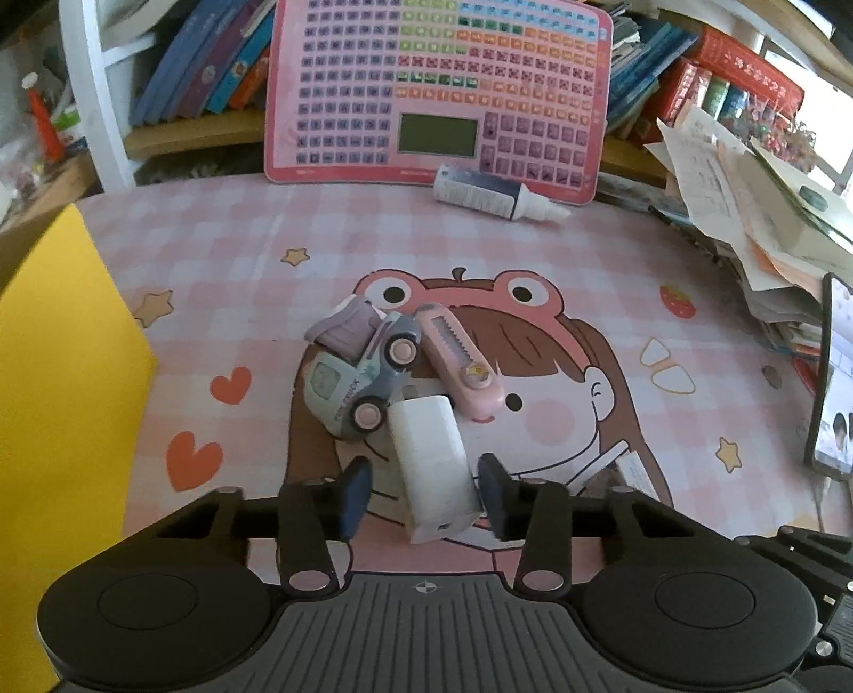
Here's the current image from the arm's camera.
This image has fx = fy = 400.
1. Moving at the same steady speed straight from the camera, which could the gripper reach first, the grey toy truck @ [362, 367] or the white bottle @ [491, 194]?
The grey toy truck.
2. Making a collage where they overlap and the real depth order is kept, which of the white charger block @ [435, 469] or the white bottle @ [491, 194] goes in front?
The white charger block.
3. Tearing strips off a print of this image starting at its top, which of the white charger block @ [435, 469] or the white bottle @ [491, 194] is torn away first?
The white bottle.
